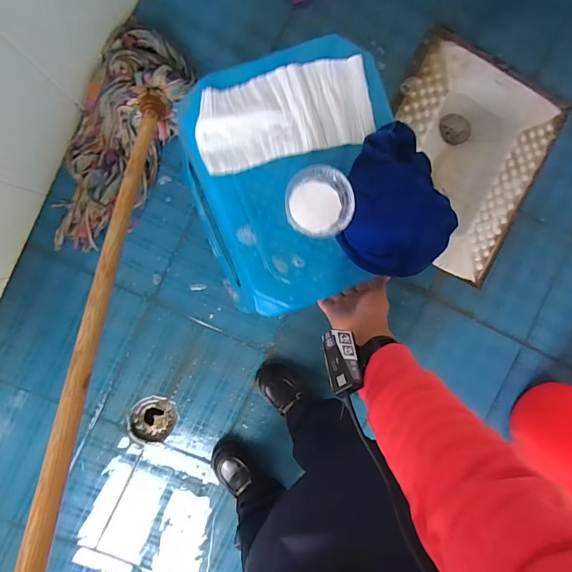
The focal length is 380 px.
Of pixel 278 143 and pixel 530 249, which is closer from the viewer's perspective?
pixel 278 143

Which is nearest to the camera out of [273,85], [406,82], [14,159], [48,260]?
[273,85]

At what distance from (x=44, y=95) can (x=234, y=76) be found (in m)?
0.497

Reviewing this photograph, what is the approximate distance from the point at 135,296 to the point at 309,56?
25.29 inches

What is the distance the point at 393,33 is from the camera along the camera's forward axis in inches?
36.68

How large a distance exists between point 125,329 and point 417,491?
74.9cm

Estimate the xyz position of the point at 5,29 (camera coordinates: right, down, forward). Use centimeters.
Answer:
(-54.7, -50.1, 74.4)

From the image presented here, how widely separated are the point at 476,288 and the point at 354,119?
684 millimetres

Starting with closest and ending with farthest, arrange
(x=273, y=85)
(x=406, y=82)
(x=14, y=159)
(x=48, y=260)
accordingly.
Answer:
1. (x=273, y=85)
2. (x=14, y=159)
3. (x=48, y=260)
4. (x=406, y=82)

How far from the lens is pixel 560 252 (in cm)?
99.5

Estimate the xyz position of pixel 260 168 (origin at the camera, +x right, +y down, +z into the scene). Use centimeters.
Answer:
(-3.1, -14.1, 45.7)

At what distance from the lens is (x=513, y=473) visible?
0.278 meters

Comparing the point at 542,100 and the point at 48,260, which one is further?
the point at 542,100

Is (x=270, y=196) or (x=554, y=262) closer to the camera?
(x=270, y=196)

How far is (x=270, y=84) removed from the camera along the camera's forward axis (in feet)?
1.458

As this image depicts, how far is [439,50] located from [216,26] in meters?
0.532

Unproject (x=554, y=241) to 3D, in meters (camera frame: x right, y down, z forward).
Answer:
(0.695, -0.115, 0.986)

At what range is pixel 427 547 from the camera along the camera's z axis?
0.302 metres

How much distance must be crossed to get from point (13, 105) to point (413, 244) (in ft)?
2.314

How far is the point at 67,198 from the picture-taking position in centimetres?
81.0

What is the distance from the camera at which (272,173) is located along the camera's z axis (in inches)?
18.09

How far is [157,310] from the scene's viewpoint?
2.913 ft

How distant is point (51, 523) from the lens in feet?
1.286
